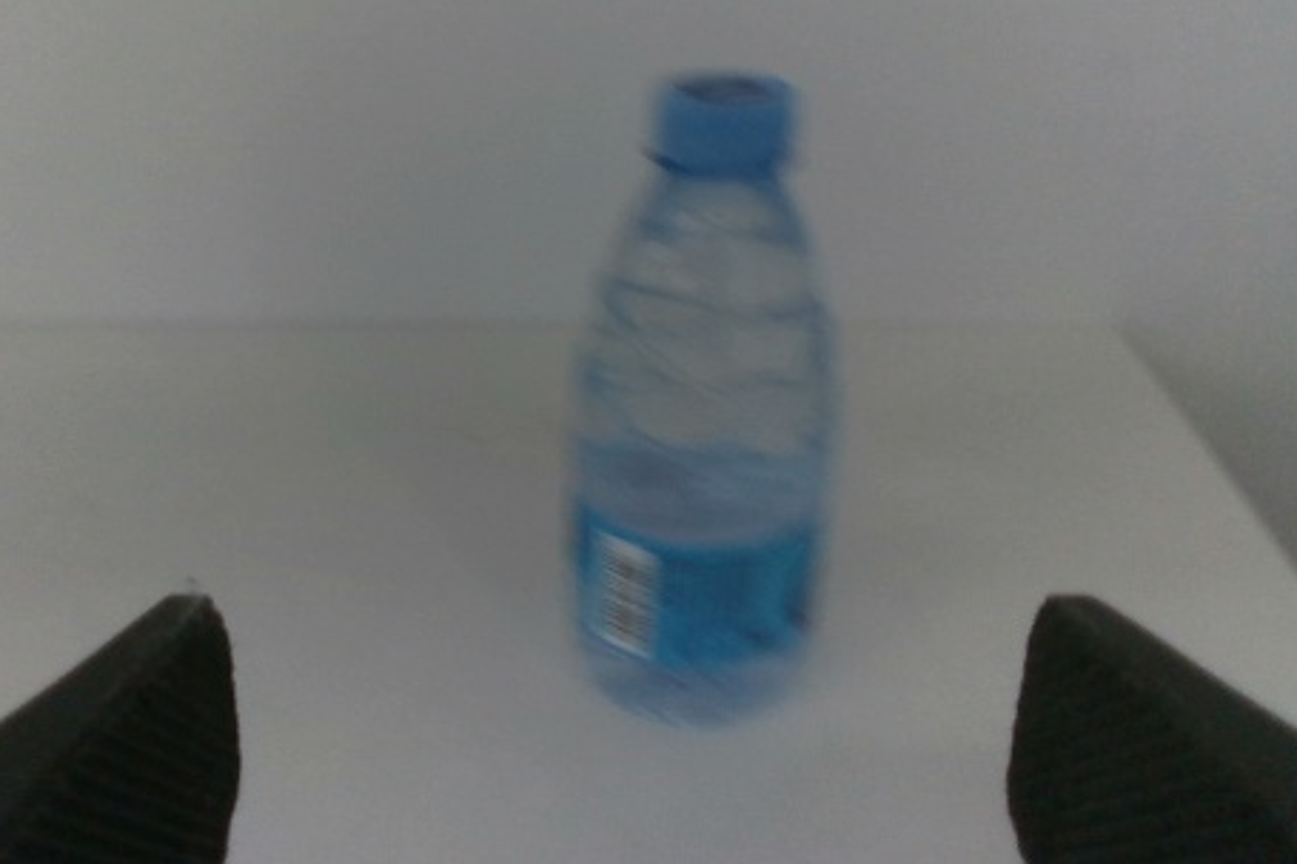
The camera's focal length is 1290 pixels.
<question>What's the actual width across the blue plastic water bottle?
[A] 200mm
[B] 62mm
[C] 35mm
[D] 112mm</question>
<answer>B</answer>
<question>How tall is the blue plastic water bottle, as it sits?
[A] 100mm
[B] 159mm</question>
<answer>B</answer>
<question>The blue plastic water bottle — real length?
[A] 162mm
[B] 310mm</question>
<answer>A</answer>
